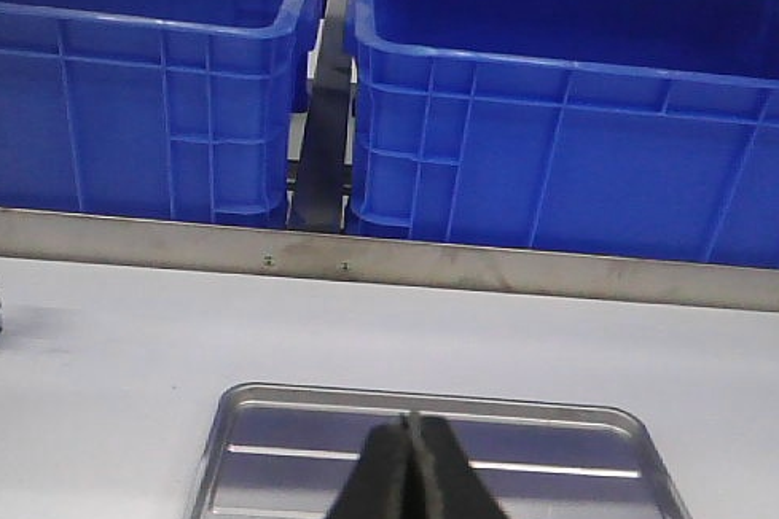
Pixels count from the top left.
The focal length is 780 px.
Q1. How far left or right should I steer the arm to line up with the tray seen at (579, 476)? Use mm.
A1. 91 mm right

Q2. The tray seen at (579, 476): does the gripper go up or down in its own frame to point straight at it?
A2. down

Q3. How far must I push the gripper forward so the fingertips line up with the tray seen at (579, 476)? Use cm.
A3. 24.8 cm

